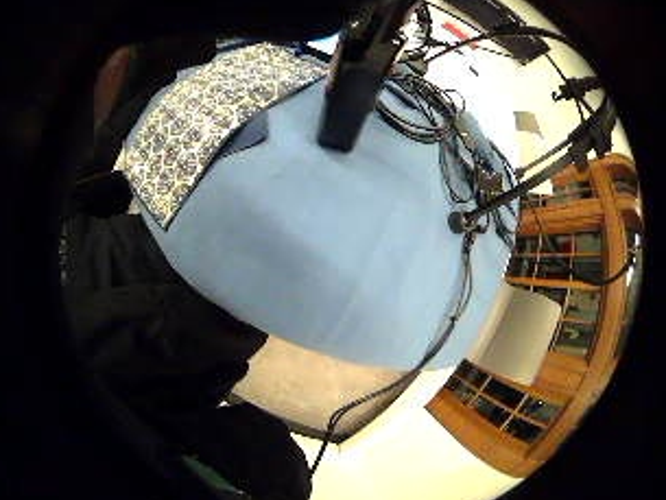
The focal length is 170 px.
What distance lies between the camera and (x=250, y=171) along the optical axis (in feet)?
0.544

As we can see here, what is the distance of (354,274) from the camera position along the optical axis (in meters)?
0.181

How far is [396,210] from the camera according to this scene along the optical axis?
19.4cm

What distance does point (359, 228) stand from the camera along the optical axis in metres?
0.184

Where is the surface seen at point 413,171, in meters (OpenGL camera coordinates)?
(0.111, 0.109, -0.203)

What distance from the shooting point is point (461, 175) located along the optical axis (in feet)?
0.731

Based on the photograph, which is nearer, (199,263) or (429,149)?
(199,263)

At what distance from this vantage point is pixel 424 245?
199 millimetres

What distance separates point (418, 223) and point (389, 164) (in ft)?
0.282

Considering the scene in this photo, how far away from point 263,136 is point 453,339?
390 millimetres

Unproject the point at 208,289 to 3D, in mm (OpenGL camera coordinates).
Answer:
(-136, -44, -157)

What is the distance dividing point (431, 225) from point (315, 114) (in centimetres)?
21.9

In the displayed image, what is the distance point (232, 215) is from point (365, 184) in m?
0.154

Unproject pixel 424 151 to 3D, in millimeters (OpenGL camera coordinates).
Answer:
(139, 150, -210)

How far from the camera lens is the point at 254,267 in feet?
0.548

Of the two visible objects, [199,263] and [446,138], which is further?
[446,138]

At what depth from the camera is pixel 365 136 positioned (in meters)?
0.194

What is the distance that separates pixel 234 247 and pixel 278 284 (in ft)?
0.198

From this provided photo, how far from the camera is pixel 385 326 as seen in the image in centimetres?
18.7

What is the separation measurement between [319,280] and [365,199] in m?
0.104
